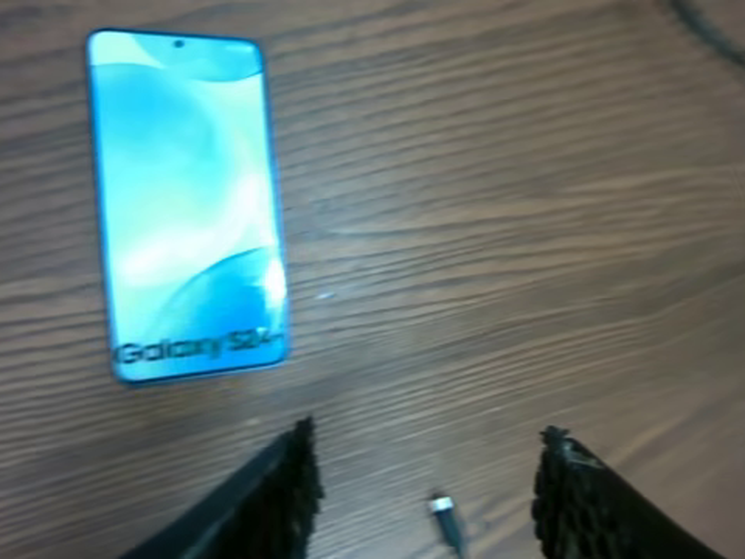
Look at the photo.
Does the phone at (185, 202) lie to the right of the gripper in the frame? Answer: no
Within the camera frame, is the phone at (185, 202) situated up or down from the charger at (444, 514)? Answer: up
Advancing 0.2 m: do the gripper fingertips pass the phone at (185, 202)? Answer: yes
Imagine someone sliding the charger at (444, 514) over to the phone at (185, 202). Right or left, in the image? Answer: left
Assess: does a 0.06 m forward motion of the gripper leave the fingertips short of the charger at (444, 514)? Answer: yes
